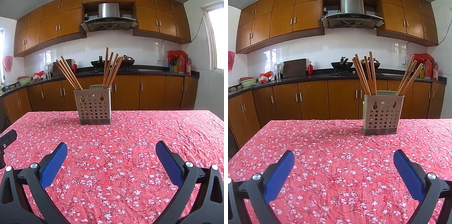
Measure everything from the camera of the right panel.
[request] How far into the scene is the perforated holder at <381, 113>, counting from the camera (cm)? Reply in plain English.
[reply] Seen from the camera, the perforated holder at <381, 113> lies at a depth of 37.2 centimetres.
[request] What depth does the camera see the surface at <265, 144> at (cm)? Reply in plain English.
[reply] In this image, the depth of the surface at <265, 144> is roughly 34.8 centimetres.
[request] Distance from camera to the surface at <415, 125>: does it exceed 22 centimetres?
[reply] Yep
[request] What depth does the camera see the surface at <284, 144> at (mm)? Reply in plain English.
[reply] The camera sees the surface at <284, 144> at a depth of 356 millimetres.
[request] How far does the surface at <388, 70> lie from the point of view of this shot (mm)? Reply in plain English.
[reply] Along the camera's viewing axis, the surface at <388, 70> is 1888 millimetres out.
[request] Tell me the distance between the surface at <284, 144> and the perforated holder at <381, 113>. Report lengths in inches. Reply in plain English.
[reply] The real-world distance between the surface at <284, 144> and the perforated holder at <381, 113> is approximately 13.0 inches.
